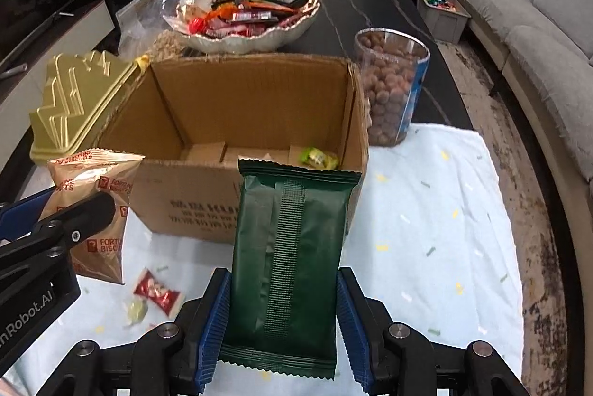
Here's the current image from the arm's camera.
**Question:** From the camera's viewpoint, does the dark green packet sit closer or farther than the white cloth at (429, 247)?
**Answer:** closer

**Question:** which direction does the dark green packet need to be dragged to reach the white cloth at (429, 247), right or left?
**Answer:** right

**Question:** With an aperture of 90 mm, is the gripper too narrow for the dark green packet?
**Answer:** no

